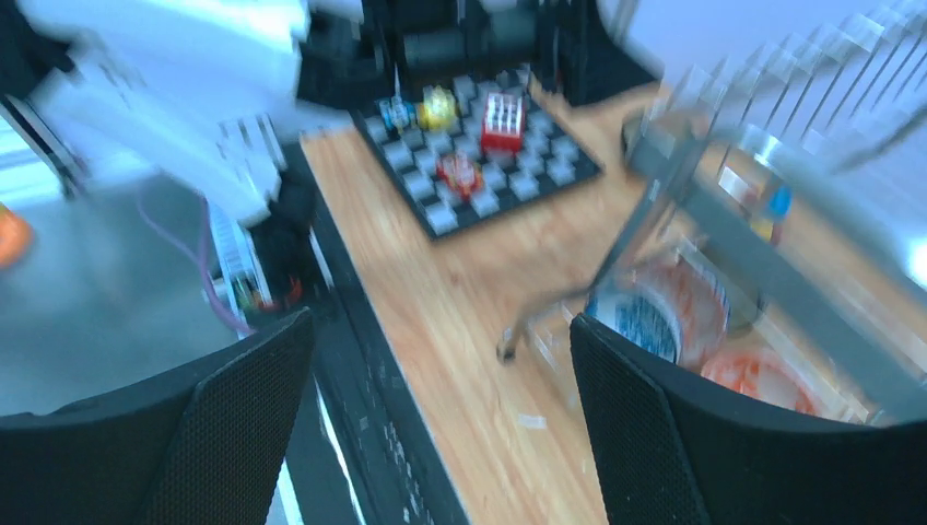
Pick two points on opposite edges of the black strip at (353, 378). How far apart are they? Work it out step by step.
True size ≈ 9.1 cm
Edges: (323, 392), (396, 360)
Size in the image = √((396 - 323)² + (392 - 360)²) = 80 px
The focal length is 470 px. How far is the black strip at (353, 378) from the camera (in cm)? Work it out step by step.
Depth = focal length × true size / size in the image = 470 × 9.1 / 80 = 53.5 cm
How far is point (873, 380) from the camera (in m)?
0.210
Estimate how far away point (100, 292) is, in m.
0.595
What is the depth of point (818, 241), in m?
0.718
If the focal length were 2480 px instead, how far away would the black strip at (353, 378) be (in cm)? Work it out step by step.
Depth = focal length × true size / size in the image = 2480 × 9.1 / 80 = 282.1 cm
